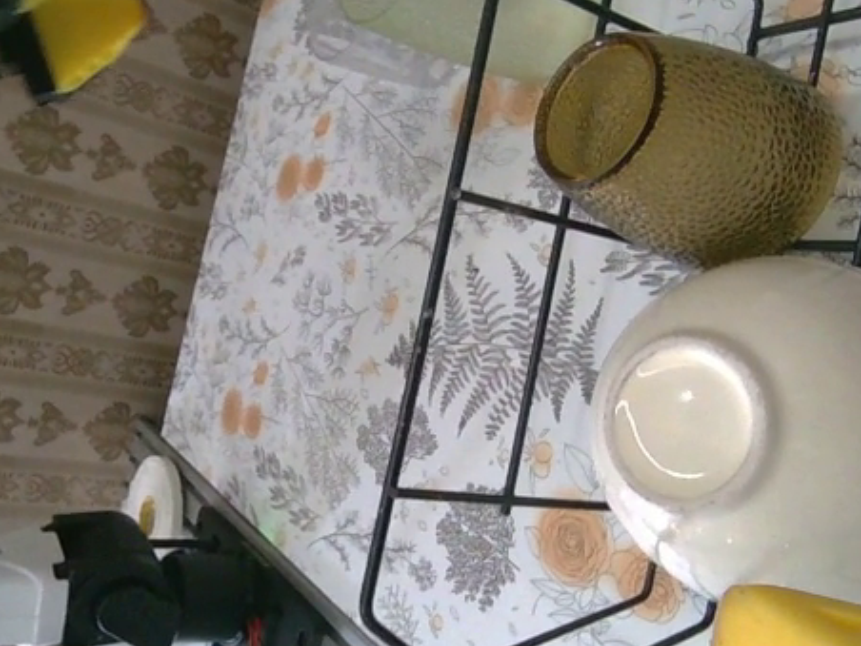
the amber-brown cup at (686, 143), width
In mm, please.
Roughly 63 mm.
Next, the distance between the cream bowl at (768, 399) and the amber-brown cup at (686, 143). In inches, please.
Estimated: 3.0 in.
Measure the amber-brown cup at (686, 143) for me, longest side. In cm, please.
My estimate is 9.7 cm.
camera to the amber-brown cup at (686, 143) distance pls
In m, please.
Depth: 0.216 m.
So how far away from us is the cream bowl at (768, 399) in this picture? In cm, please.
The cream bowl at (768, 399) sits about 19.1 cm away.
